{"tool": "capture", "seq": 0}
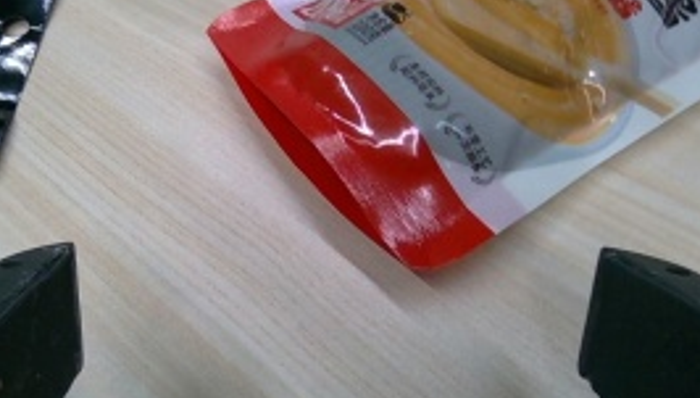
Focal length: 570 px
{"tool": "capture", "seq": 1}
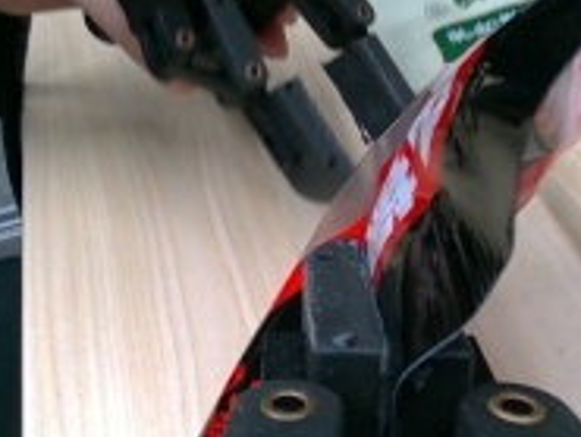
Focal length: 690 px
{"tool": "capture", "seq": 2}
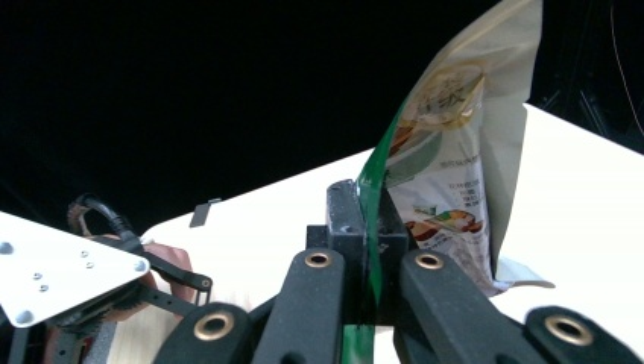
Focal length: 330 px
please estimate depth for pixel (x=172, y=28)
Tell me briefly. 776 mm from the camera.
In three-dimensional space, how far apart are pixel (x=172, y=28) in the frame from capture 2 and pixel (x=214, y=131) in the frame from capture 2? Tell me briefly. They're about 285 mm apart.
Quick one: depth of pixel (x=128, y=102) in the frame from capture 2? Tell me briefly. Maybe 875 mm.
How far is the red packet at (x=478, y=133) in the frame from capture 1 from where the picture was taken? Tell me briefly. Somewhere near 85 mm.
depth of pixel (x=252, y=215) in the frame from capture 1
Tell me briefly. Looks like 273 mm.
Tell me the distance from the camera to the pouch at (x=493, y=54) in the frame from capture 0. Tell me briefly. Approximately 141 mm.
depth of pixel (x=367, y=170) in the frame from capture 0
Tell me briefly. I'd estimate 126 mm.
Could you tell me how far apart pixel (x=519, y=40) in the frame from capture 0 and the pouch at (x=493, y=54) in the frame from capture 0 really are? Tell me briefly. Looks like 8 mm.
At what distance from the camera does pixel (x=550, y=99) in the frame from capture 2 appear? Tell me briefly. 1254 mm.
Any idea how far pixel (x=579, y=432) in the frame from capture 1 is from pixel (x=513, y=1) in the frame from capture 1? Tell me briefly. Estimated: 299 mm.
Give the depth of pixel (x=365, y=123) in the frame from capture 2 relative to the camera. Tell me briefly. About 1027 mm from the camera.
